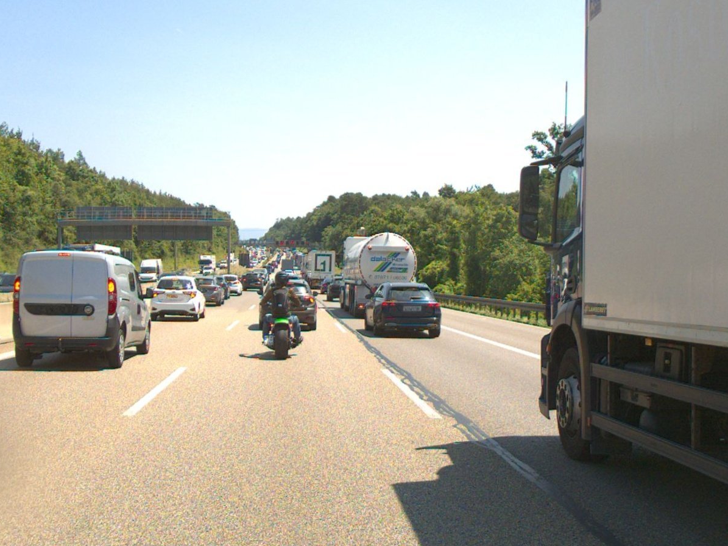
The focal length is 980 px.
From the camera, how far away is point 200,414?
36.1ft

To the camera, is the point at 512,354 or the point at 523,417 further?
the point at 512,354

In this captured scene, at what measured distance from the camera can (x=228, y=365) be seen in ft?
56.1

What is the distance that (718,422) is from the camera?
679 centimetres

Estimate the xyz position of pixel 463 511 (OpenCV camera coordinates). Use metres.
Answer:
(0.66, 1.51, 6.54)

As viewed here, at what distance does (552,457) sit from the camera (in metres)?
8.72

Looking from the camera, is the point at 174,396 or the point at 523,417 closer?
the point at 523,417

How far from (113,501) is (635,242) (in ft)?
13.2

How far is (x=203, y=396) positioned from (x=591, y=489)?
21.5ft

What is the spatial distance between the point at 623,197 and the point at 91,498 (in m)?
4.35

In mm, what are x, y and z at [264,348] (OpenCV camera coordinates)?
(-2222, 1591, 21725)

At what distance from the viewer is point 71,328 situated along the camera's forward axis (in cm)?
1546

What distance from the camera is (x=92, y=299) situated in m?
15.5

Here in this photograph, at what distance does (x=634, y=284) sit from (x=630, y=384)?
76 centimetres

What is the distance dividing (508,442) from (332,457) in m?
2.01

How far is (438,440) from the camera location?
31.2ft

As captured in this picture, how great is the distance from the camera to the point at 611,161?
7627 millimetres

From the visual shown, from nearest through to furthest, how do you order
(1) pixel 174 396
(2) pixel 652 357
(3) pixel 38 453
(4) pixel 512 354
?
1. (2) pixel 652 357
2. (3) pixel 38 453
3. (1) pixel 174 396
4. (4) pixel 512 354

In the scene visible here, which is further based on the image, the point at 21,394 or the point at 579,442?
the point at 21,394

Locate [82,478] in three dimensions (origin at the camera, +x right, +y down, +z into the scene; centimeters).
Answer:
(-218, 151, 751)

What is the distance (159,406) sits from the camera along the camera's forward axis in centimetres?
1170

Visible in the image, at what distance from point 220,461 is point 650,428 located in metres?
3.44

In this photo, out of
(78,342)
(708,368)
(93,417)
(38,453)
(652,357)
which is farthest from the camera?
(78,342)
